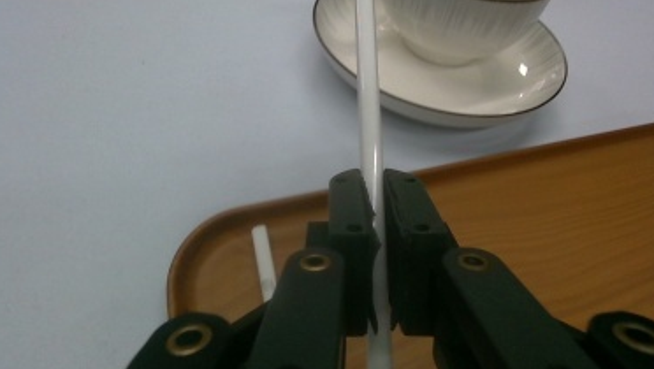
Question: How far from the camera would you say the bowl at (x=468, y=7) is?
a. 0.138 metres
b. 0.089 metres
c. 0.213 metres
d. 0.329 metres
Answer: c

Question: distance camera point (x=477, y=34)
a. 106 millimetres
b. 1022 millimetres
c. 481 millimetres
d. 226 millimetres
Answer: d

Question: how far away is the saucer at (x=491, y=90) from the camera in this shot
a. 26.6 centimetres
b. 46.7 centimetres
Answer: a

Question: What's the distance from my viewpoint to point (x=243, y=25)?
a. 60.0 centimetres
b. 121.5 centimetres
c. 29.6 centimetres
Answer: c

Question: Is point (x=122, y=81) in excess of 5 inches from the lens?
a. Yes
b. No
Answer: a

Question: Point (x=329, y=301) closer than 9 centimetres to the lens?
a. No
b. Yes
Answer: b

